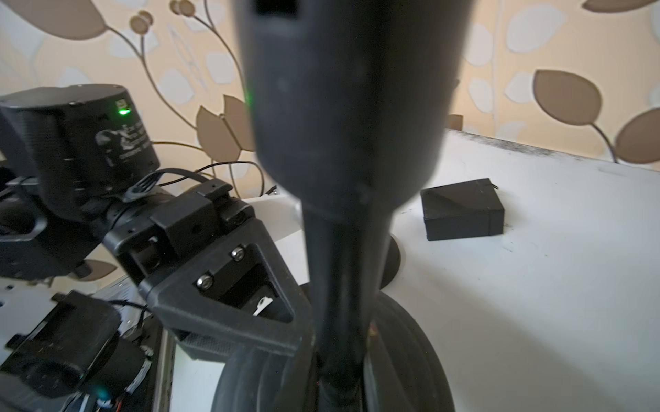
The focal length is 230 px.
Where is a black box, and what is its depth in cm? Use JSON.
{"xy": [464, 209], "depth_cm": 32.4}
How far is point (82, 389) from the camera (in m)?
0.296
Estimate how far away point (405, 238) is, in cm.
37.8
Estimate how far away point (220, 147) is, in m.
0.581
